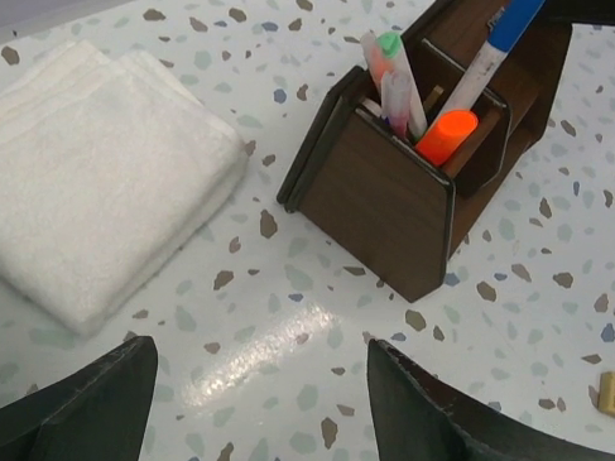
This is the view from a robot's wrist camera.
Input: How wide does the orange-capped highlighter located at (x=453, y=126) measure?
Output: 1.9 cm
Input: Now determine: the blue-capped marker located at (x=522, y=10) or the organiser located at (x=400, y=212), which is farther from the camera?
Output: The organiser
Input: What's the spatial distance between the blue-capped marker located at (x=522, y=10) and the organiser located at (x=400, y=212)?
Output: 12.8 cm
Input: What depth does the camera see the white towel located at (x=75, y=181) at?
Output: 34.4 cm
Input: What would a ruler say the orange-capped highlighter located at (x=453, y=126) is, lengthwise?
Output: 3.3 cm
